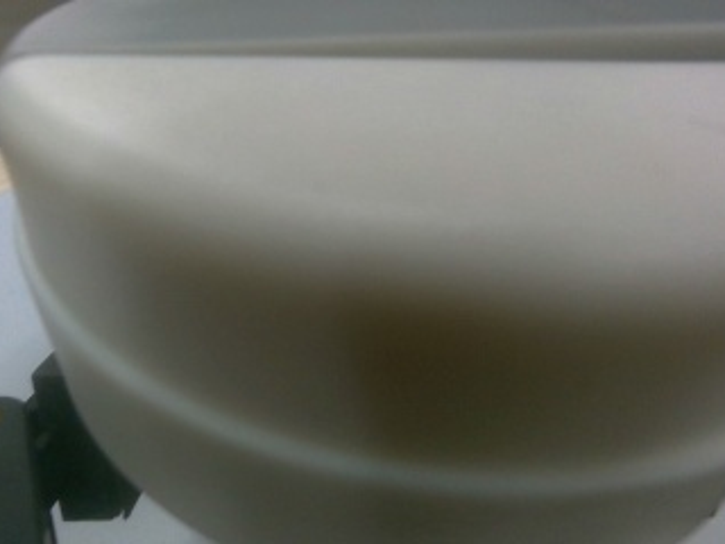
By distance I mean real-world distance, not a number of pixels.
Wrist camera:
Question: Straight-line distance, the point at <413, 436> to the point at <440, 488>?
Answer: 0.007 meters

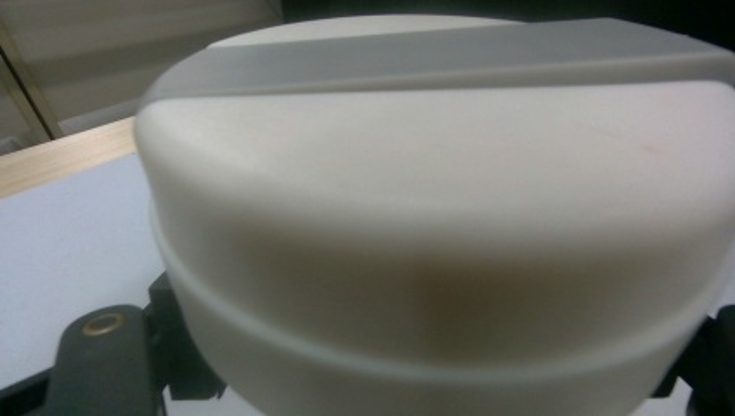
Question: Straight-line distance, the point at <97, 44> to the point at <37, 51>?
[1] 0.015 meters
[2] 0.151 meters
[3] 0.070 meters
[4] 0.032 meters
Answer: 2

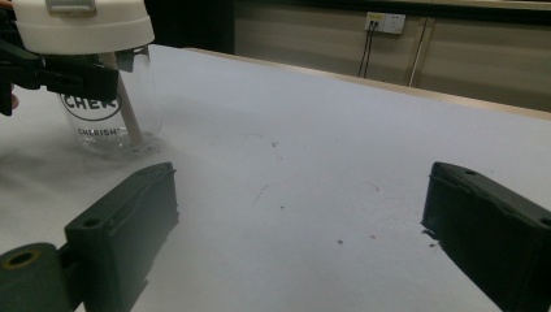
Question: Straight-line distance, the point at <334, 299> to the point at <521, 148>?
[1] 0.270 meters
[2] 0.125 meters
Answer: 1

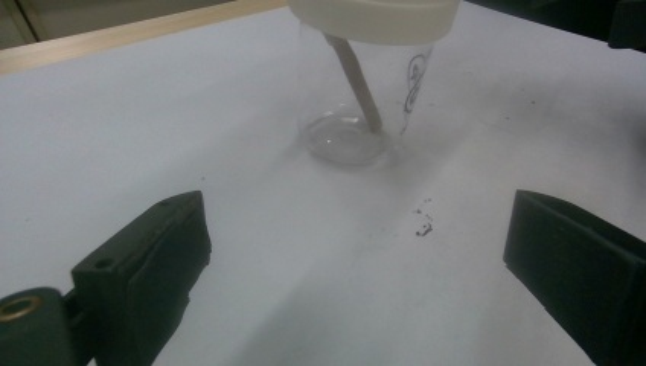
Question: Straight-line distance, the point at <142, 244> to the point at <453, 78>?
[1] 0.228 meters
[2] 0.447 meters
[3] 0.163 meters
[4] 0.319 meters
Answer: 4

